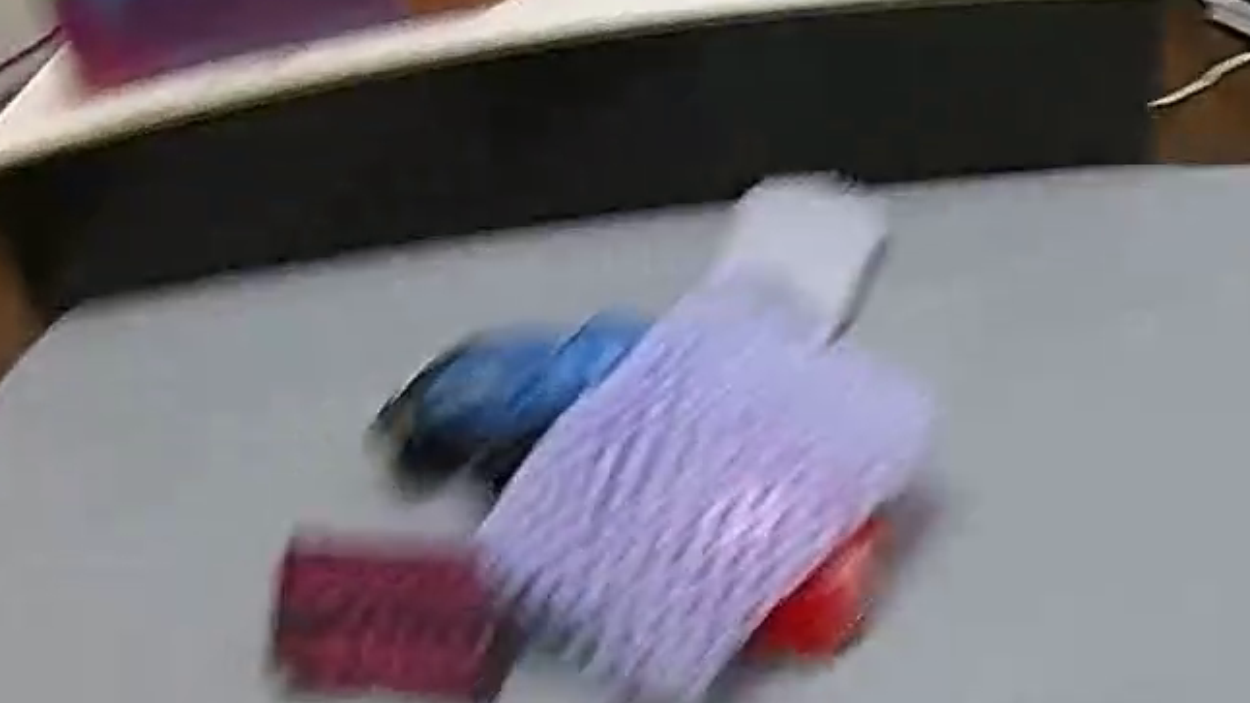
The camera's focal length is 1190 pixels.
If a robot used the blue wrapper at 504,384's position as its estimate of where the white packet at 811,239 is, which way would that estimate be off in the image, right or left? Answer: left
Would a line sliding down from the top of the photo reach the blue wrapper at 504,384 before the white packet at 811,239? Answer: no
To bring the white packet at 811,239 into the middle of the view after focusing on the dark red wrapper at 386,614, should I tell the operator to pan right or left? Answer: right
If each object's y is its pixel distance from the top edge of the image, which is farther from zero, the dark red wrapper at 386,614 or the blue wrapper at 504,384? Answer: the dark red wrapper
